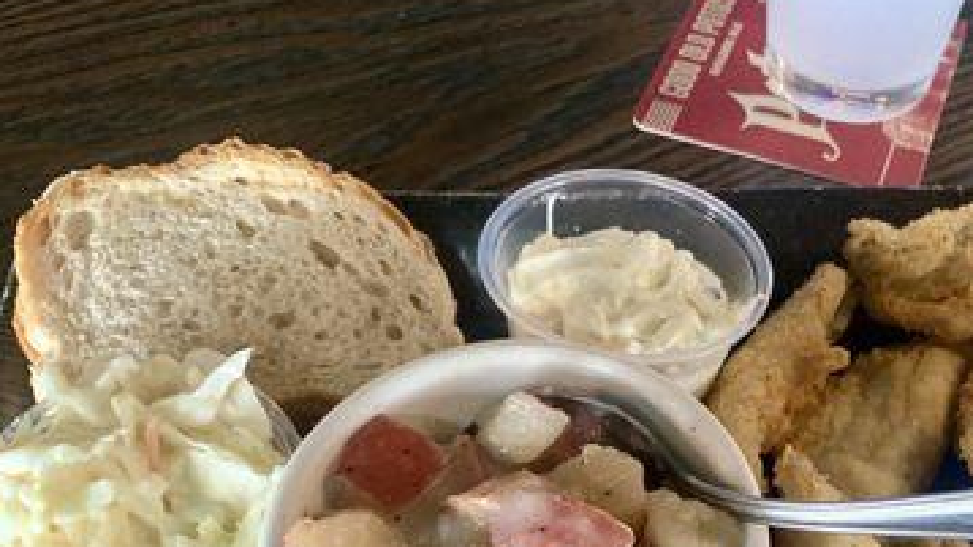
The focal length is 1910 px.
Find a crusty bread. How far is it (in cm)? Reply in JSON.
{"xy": [232, 270], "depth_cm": 48.5}
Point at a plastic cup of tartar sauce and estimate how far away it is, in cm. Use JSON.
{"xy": [631, 216], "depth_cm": 51.0}
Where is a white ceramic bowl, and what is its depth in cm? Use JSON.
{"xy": [463, 401], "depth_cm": 42.7}
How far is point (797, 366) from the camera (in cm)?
47.8
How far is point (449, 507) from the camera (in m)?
0.395
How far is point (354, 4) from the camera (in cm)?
61.1
